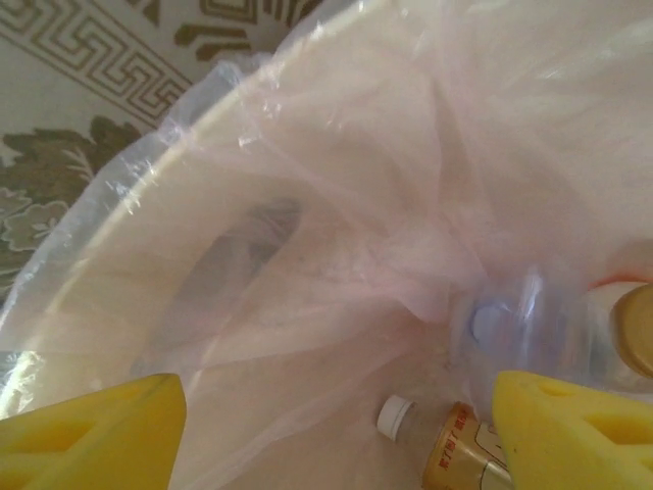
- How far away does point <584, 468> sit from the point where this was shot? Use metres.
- Around 0.064 m.
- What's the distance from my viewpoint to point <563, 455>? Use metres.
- Around 0.069 m.
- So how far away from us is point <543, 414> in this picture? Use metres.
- Around 0.073 m.
